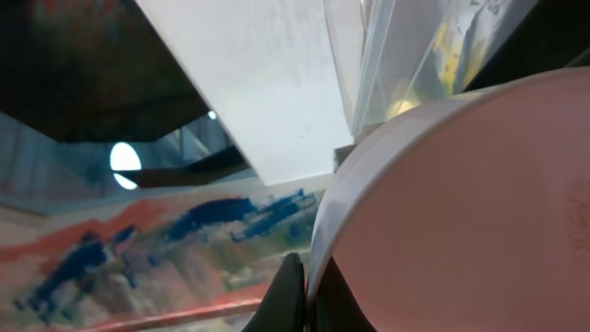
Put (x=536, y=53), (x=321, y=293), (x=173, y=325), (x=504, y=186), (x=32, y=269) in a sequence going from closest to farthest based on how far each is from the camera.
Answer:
(x=321, y=293)
(x=504, y=186)
(x=536, y=53)
(x=173, y=325)
(x=32, y=269)

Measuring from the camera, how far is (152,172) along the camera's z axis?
1.393 meters

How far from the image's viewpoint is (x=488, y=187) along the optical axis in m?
0.128

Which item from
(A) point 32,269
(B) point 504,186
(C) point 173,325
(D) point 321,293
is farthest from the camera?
(A) point 32,269

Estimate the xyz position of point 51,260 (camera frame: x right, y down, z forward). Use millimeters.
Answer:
(-964, 373, 1343)

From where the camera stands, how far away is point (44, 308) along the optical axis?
50.86 inches

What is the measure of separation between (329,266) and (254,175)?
1.290 meters

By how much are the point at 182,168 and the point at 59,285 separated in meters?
0.639

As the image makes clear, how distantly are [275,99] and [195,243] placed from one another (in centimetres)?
77.6

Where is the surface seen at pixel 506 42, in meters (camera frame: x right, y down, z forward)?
(0.100, -0.058, 0.153)

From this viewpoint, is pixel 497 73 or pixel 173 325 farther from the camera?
pixel 173 325

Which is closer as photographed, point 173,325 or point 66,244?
point 173,325

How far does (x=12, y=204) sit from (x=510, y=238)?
5.733 feet

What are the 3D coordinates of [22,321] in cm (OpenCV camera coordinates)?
(-102.1, 58.1, 128.3)

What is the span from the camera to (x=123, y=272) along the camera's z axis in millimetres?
1307

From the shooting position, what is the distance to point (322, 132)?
0.960 meters

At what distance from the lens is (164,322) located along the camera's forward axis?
124.4 cm

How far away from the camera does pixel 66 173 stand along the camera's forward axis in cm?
144.3

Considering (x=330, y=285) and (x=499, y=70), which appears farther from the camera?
(x=499, y=70)

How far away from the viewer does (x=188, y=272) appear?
50.53 inches

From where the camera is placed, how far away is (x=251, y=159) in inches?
42.36

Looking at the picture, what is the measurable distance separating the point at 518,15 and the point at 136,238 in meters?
1.440

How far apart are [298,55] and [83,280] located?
1.245m
